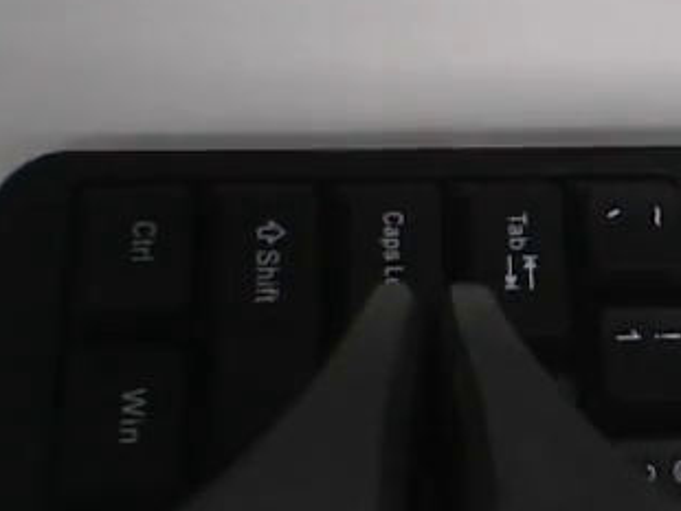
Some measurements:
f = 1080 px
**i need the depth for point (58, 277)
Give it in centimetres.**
16.8 centimetres

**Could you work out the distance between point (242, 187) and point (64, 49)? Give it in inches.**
1.9 inches

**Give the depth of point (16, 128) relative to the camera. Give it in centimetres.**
18.9 centimetres

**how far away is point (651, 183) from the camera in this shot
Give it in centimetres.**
17.0 centimetres

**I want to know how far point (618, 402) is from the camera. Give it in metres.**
0.161 metres

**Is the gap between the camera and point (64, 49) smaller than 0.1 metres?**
nope

